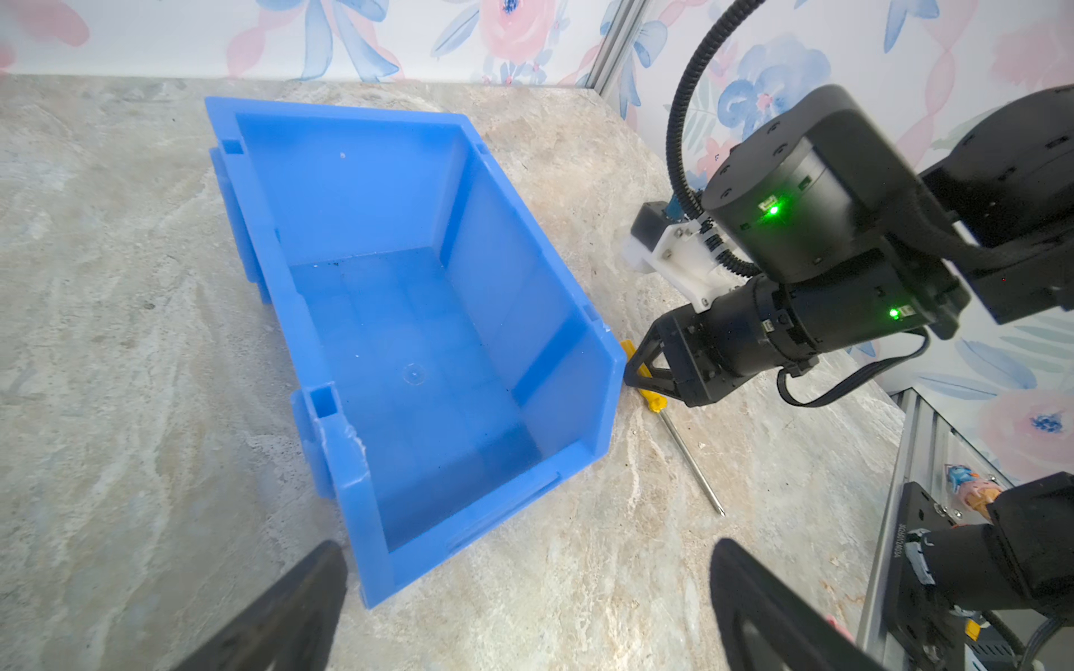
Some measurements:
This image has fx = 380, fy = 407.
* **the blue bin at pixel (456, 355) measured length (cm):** 24.3
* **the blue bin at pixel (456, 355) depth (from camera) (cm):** 29.5
